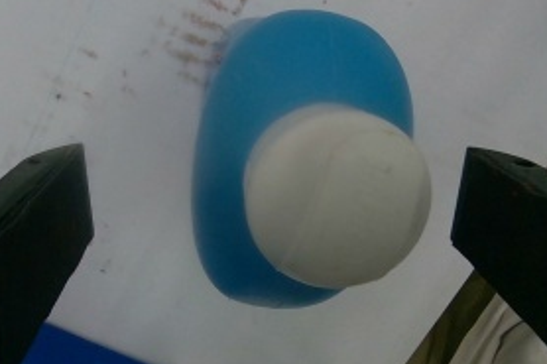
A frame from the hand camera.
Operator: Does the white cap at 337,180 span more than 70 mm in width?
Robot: No
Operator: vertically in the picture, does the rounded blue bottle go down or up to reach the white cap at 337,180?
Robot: down
